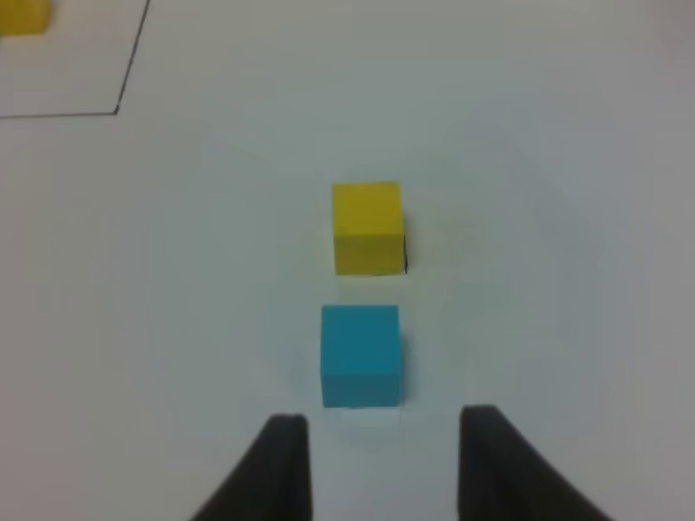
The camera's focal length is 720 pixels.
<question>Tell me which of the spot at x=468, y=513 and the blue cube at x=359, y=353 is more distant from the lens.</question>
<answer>blue cube at x=359, y=353</answer>
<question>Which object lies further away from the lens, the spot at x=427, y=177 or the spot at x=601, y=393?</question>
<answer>spot at x=427, y=177</answer>
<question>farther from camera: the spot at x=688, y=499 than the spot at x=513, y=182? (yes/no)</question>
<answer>no</answer>
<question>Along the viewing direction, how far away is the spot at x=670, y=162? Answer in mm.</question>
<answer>498</answer>
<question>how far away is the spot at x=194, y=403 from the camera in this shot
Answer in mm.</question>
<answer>391</answer>
